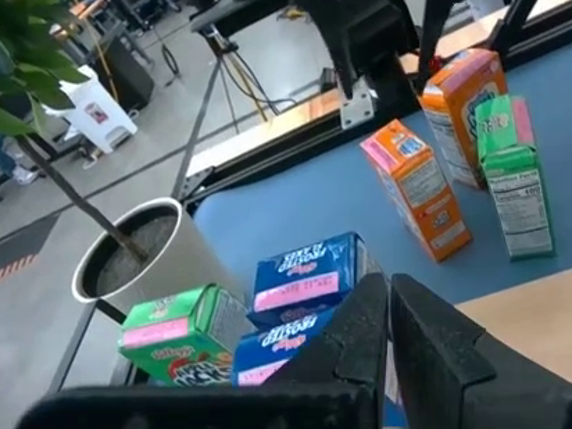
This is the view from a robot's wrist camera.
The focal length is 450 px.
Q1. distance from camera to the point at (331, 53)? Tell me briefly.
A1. The z-distance from the camera to the point at (331, 53) is 31.3 cm.

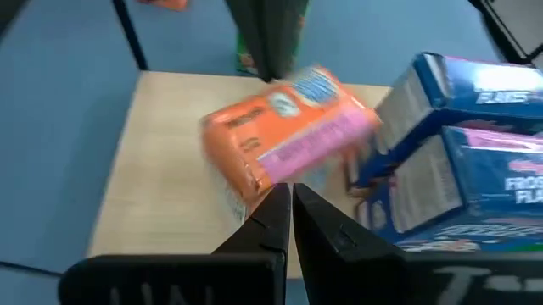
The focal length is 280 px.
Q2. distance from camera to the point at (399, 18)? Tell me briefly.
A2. The z-distance from the camera to the point at (399, 18) is 45.5 cm.

